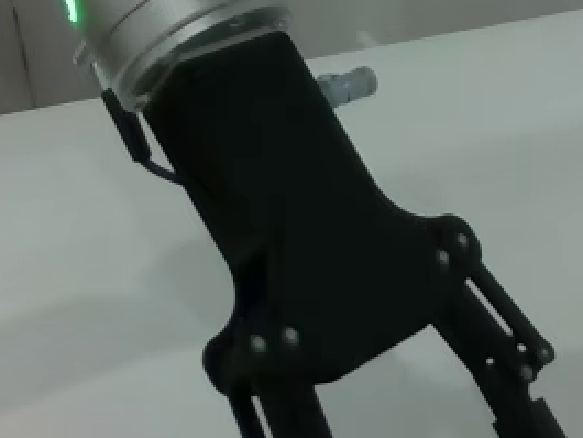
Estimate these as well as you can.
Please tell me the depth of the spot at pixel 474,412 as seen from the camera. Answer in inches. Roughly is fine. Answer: 19 inches
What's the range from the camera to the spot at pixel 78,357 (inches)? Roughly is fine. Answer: 21 inches
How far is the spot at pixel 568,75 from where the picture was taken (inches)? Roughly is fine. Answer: 29 inches
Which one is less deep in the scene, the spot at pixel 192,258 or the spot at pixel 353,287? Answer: the spot at pixel 353,287
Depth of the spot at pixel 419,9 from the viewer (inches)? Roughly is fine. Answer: 57 inches
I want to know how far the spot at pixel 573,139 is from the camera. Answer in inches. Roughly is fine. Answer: 26 inches
